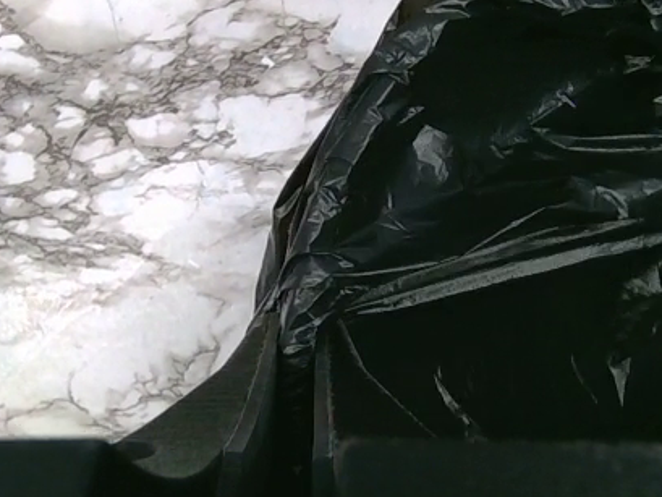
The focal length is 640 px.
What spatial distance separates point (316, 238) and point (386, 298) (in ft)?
0.09

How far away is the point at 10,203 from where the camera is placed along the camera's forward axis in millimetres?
395

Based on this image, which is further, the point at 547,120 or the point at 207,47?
the point at 207,47

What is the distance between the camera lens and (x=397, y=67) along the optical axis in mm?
126

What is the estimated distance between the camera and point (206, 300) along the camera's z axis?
1.317 feet

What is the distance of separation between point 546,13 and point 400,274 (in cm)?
6.2

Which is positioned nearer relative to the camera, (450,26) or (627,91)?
(450,26)

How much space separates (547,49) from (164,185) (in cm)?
30.5

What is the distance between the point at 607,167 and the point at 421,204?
0.189ft

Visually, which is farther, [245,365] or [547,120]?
[547,120]

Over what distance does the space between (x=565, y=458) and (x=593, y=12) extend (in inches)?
4.88

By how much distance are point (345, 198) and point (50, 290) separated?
324 mm

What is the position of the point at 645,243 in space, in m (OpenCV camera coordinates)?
(0.089, -0.001, 0.178)

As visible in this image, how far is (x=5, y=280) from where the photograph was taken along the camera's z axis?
0.39 meters

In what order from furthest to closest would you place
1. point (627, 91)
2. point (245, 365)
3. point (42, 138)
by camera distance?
point (42, 138) → point (627, 91) → point (245, 365)

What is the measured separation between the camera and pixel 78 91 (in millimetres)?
405

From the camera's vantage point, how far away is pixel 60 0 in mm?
408

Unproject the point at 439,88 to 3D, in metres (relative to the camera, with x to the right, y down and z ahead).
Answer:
(0.023, -0.034, 0.135)

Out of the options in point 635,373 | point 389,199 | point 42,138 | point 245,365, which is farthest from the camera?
point 42,138

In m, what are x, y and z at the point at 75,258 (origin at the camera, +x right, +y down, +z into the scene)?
(-0.160, 0.006, 0.396)

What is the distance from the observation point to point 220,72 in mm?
414

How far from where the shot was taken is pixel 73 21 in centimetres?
40.8

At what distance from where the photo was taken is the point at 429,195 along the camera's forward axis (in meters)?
0.14
